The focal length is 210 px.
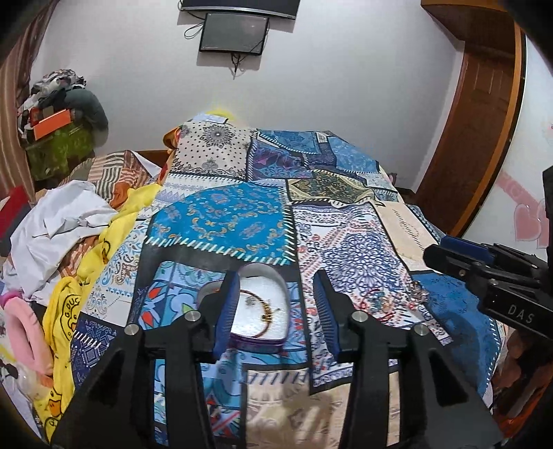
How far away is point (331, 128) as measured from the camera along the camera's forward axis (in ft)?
4.905

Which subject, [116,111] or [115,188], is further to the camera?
[116,111]

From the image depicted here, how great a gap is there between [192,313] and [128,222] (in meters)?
0.374

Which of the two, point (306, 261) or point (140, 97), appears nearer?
point (306, 261)

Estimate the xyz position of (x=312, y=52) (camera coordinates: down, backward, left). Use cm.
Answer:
(-114.9, -108.0, -24.2)

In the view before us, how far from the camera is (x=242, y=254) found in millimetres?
288

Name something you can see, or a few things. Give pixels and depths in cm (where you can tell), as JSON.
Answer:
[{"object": "heart-shaped tin", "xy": [257, 340], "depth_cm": 16.9}, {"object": "patchwork bedspread", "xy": [221, 214], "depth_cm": 33.5}, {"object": "beaded bracelet", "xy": [266, 307]}]

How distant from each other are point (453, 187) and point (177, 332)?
218.0 centimetres

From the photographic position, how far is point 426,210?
1.814 metres

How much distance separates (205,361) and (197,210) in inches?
10.88

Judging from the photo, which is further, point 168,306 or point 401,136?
point 401,136

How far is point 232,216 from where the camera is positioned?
1.111ft

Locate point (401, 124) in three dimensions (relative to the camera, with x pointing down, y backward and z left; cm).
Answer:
(-88.1, -152.7, -111.4)

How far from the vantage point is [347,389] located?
0.437 ft

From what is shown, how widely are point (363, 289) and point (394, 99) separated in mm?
1820

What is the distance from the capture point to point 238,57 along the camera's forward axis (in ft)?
3.392

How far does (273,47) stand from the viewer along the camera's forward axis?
102.7 cm

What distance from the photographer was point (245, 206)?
15.02 inches
